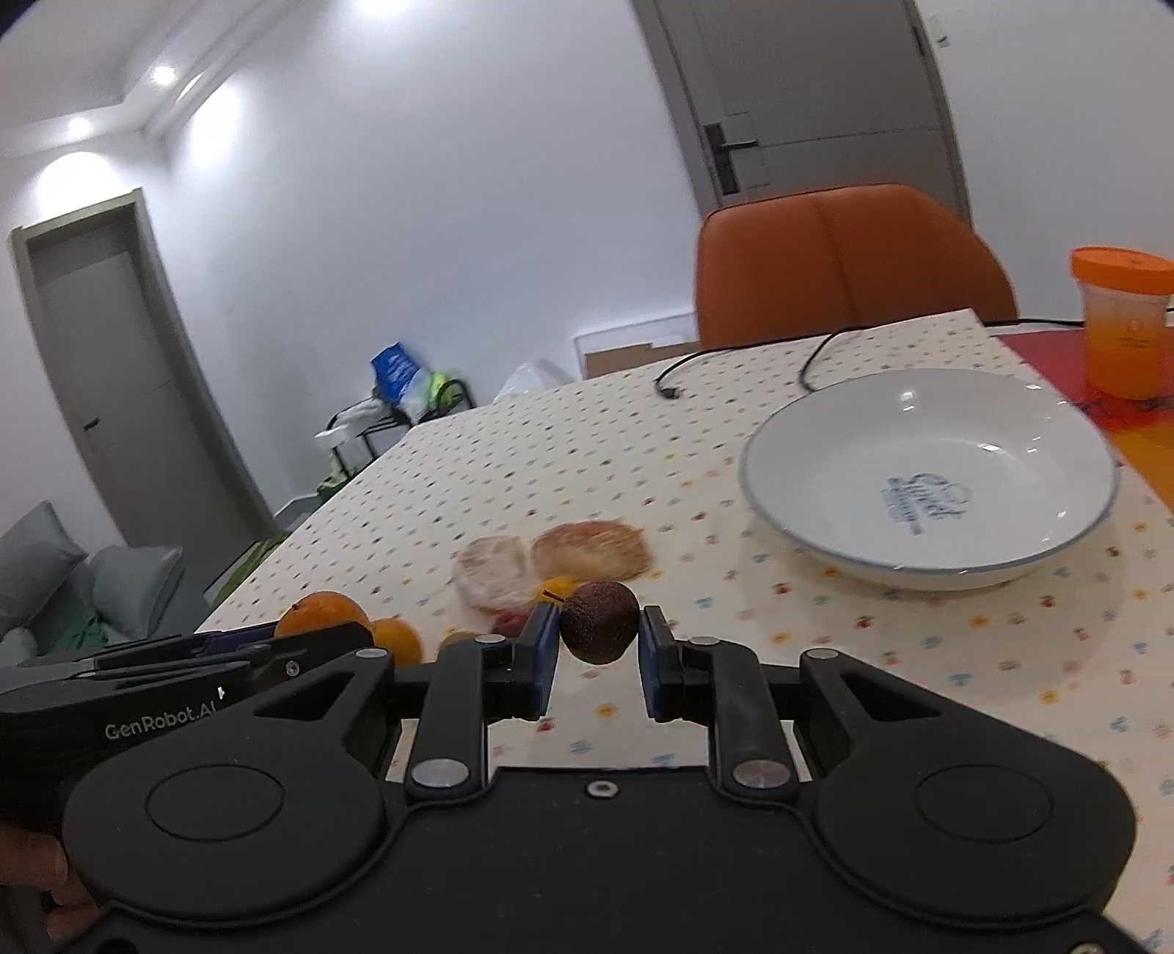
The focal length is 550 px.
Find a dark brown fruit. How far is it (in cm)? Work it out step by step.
Location: (599, 621)
Edges: (600, 582), (600, 665)
Size in pixels = 665 - 582 = 83 px
Physical size ≈ 2.2 cm
Distance from the camera = focal length * physical size / size in pixels = 550 * 2.2 / 83 = 14.6 cm
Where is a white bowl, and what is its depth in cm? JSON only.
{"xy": [1028, 412], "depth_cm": 25.4}
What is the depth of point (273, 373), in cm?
227.8
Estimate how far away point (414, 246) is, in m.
1.820
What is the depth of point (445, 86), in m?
1.475
